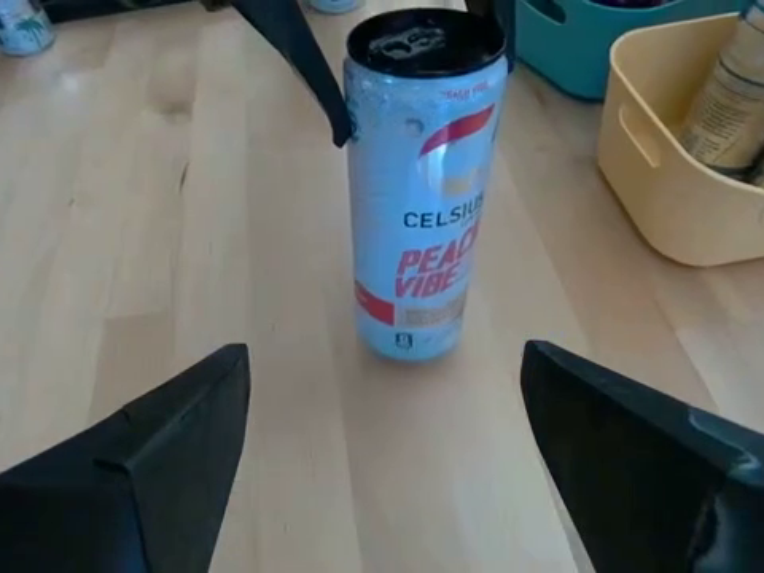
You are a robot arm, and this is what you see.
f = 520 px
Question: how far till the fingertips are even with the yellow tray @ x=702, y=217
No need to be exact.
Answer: ~17 cm.

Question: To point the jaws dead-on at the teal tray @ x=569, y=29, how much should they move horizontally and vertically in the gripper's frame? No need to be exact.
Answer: 15 cm right and 10 cm up.

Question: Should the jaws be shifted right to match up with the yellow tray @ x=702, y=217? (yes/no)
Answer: Yes.

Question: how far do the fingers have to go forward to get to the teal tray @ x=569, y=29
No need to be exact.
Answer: ~31 cm.

